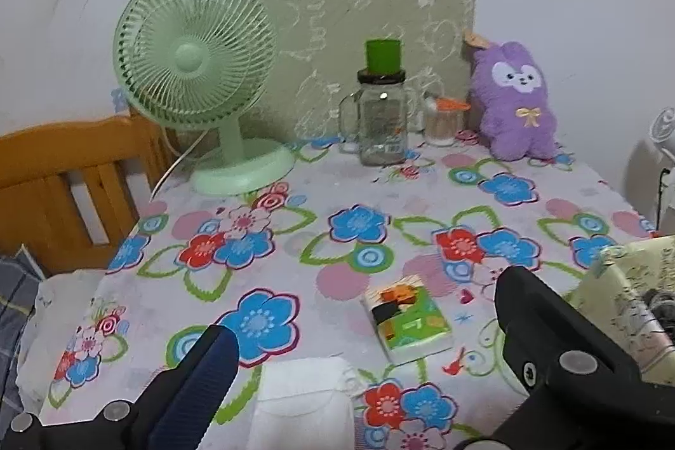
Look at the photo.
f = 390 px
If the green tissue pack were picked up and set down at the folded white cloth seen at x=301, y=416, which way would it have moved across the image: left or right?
left
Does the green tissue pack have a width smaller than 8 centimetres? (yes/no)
yes
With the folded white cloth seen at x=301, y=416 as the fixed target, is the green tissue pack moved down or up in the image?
down
